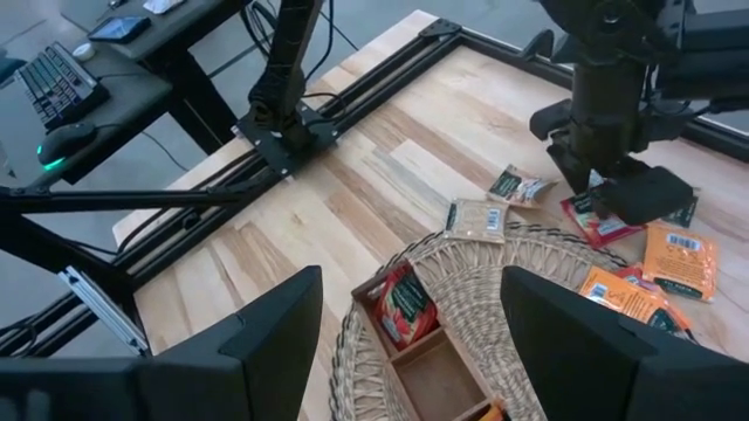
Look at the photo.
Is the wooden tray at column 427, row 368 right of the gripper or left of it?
right
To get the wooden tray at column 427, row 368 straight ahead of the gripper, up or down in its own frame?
down
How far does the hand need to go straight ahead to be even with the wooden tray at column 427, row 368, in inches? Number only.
8.9
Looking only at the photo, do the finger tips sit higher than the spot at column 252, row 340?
yes
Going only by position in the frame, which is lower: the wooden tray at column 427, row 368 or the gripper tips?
the wooden tray at column 427, row 368
